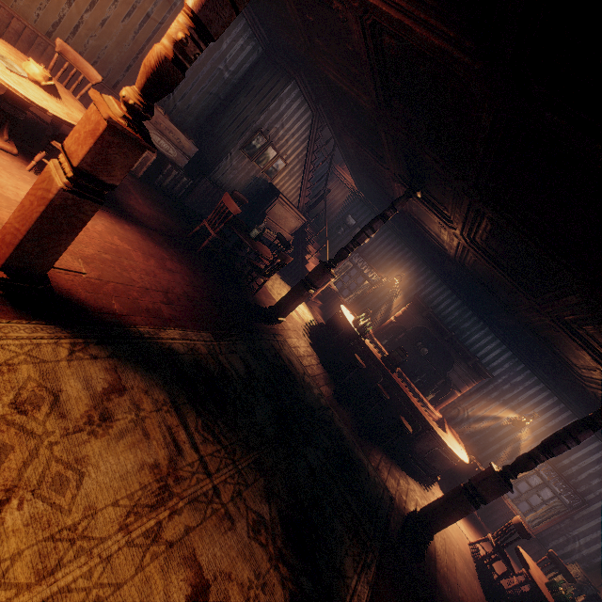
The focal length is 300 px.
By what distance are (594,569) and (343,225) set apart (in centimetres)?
1183

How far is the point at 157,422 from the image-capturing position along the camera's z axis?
257 cm

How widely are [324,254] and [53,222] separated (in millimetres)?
9851

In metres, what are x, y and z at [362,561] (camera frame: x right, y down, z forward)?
(0.69, 2.91, 3.37)

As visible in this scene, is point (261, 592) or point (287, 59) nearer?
point (261, 592)

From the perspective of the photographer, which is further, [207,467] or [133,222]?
[133,222]

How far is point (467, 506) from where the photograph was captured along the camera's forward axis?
4629 millimetres

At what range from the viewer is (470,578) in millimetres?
5297

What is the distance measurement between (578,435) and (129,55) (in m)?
9.78

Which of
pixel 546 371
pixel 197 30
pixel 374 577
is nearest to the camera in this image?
pixel 197 30

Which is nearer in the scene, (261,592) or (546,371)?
(261,592)

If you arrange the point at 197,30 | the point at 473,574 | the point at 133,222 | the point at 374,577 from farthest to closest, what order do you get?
the point at 473,574, the point at 133,222, the point at 374,577, the point at 197,30

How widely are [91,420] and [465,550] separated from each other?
24.1ft

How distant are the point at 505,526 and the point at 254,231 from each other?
7996 millimetres

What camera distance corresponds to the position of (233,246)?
266 inches

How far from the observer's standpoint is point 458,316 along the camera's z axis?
9516mm

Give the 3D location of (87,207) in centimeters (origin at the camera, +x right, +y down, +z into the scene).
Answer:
(-158, -69, 223)

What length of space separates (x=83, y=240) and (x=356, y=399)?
6.18 metres

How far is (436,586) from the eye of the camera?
14.0 ft

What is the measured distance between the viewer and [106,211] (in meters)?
4.37

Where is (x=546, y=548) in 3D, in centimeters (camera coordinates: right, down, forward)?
(652, 659, 801)

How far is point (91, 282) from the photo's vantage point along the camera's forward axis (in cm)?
316

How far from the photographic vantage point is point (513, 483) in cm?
843
